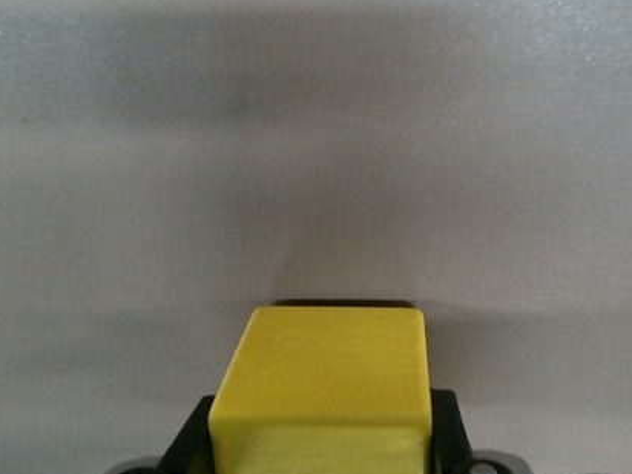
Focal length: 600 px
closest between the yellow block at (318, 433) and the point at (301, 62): the yellow block at (318, 433)
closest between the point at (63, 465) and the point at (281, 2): the point at (281, 2)
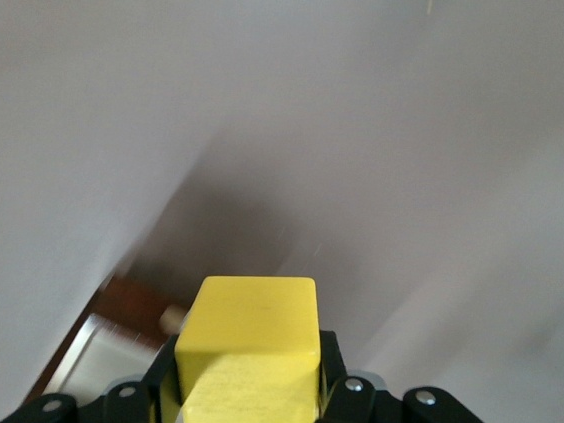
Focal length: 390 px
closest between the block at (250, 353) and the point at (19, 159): the block at (250, 353)
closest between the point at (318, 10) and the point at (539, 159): the point at (318, 10)
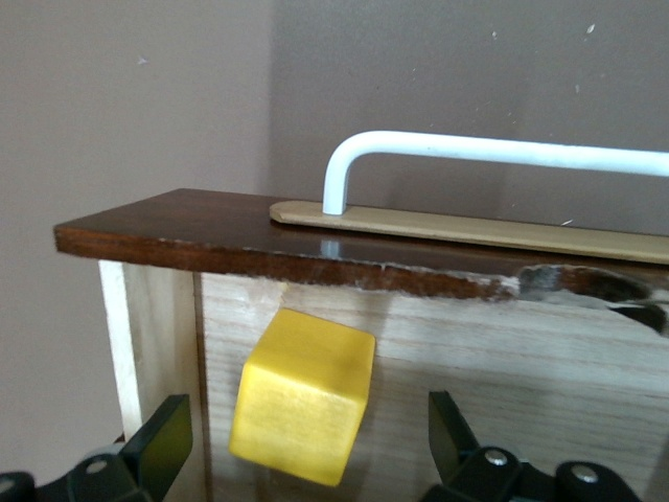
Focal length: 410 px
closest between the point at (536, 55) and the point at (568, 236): the point at (568, 236)
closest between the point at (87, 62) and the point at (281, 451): the point at (281, 451)
